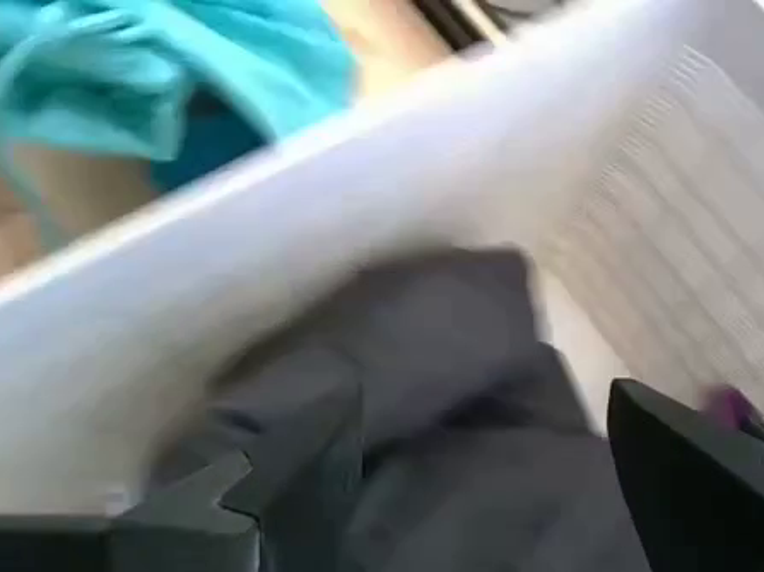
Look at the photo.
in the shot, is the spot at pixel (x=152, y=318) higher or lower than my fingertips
higher
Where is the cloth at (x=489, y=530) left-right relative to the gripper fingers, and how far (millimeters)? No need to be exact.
12 millimeters right
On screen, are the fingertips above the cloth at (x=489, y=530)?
yes
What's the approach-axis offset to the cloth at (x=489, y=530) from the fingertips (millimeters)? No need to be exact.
approx. 75 millimeters
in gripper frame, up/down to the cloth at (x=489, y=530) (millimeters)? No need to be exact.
100 millimeters down
